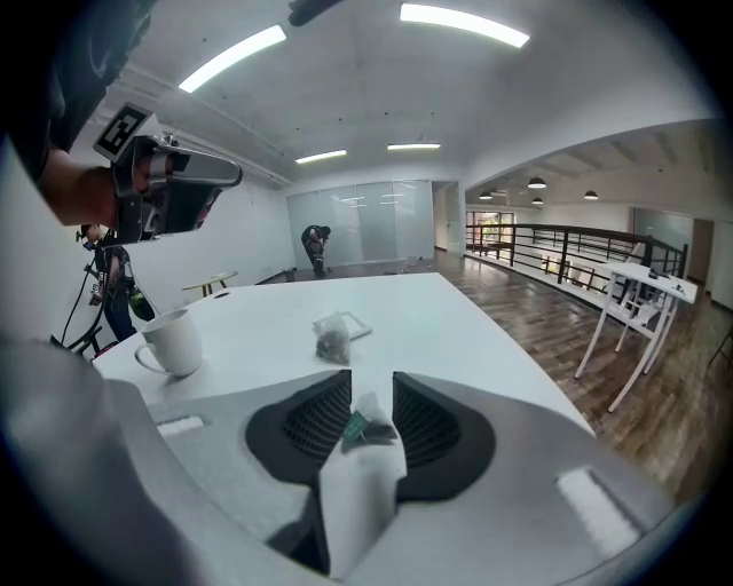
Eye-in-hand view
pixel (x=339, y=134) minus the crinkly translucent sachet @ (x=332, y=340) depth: 9.7ft
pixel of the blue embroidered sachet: not in this picture
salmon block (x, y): no salmon block in this image
